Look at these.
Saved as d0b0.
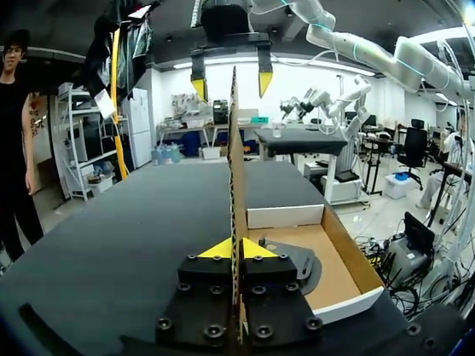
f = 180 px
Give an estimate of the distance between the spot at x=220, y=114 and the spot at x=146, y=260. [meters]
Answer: 4.369
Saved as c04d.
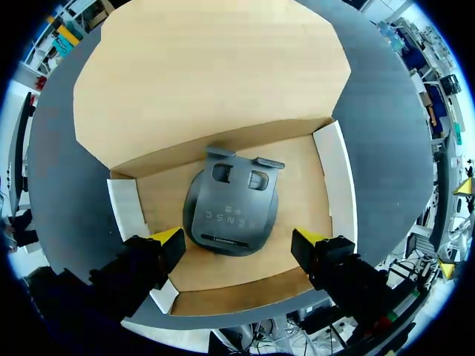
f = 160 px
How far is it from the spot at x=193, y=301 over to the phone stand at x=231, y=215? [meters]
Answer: 0.110
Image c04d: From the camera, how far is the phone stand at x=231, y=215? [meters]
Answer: 0.115
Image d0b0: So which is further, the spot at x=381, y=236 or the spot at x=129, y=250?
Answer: spot at x=381, y=236
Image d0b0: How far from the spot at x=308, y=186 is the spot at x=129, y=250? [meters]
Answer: 0.453
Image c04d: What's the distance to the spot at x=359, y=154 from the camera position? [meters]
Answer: 0.145
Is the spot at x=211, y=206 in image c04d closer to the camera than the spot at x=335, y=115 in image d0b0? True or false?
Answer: True.
